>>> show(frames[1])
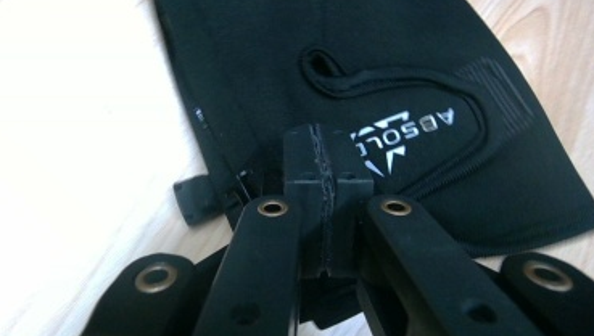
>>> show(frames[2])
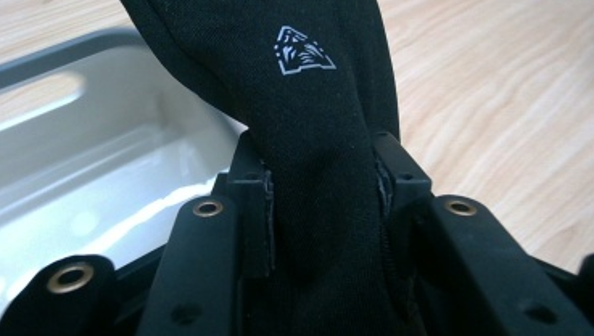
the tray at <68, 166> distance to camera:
242 mm.
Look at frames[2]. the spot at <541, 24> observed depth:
398 mm.
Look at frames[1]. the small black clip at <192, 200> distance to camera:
107 mm.
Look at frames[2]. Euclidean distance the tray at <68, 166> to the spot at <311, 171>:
225 mm.
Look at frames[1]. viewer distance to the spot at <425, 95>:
119 mm.
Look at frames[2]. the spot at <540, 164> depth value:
307 mm.
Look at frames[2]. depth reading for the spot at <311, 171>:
90 mm.
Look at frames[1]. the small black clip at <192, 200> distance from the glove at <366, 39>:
83 mm.
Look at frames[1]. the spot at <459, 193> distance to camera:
109 mm.
